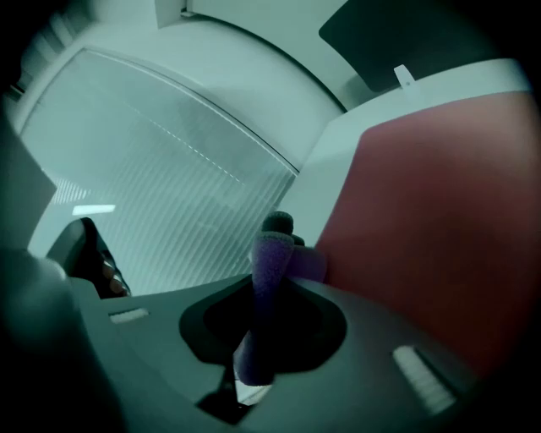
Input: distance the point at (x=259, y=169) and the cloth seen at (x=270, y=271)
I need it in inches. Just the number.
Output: 14.0
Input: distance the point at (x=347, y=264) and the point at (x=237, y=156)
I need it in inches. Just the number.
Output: 14.9
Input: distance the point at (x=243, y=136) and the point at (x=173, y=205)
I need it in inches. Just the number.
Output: 11.4
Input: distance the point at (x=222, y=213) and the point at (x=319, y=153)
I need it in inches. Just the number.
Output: 13.3
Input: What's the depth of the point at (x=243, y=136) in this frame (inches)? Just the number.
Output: 14.1
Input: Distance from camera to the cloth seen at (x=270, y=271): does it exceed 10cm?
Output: No
